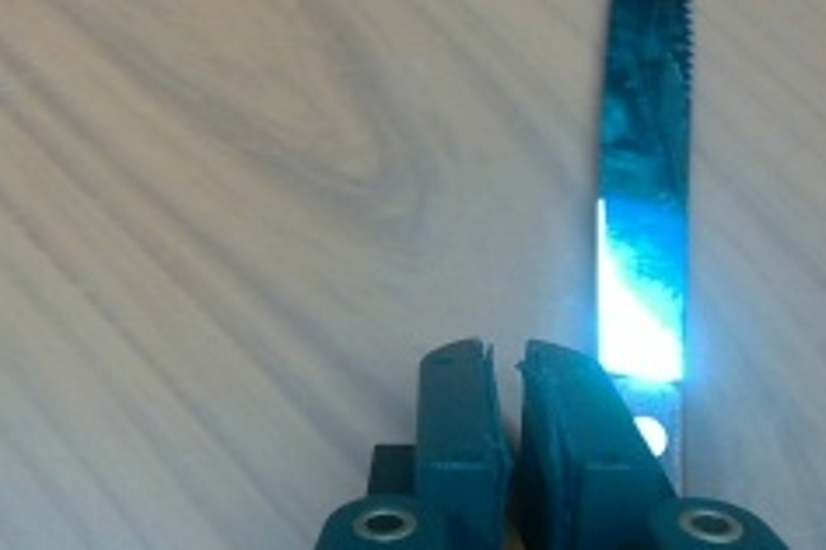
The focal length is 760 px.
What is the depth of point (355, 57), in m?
0.133
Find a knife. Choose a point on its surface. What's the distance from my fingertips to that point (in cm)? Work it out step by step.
Where the fingertips would meet: pixel (502, 433), depth ≈ 11.2 cm
Knife: pixel (642, 246), depth ≈ 10.8 cm
Forward = object depth - fingertip depth = 10.8 - 11.2 = -0.4 cm
Right of the fingertips ≈ 1.9 cm
Down from the fingertips ≈ -2.7 cm
Straight-line distance = √(forward² + right² + down²) = √((-0.4)² + 1.9² + (-2.7)²) = 3.3 cm
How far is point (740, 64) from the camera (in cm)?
13.4
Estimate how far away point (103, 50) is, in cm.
13.3
